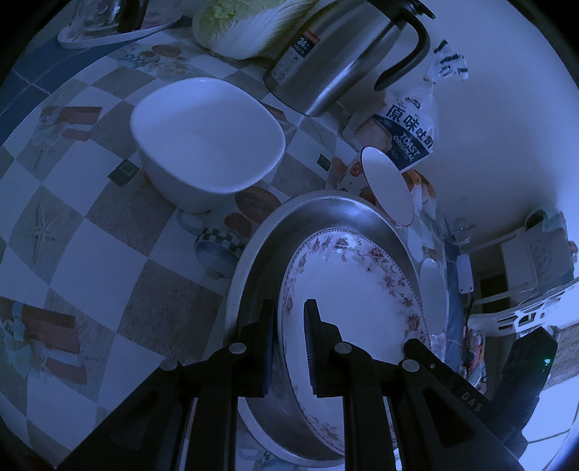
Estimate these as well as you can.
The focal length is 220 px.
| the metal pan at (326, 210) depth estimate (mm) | 163 |
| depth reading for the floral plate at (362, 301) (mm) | 186 |
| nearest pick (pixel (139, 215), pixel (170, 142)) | pixel (139, 215) |
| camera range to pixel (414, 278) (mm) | 195 |
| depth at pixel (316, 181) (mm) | 266 |
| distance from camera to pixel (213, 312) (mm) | 158 |
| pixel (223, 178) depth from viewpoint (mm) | 192 |
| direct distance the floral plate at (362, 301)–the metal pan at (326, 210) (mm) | 87 |
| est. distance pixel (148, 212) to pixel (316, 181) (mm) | 194 |
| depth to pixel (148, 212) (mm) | 149 |
